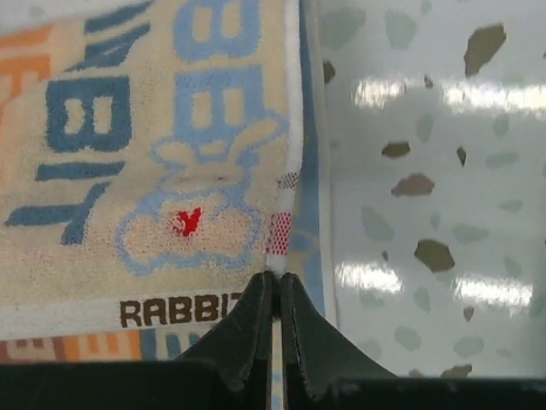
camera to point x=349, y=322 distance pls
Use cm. I'd estimate 25.8 centimeters.
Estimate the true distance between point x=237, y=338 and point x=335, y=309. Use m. I'd say 0.176 meters.
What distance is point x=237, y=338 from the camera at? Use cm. About 9.0 centimeters.
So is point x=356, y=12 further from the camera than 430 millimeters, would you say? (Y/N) N
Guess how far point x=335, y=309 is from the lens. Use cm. Point x=335, y=309 sits about 25.8 centimeters away.
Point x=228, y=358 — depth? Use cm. It's roughly 7.9 centimeters from the lens.
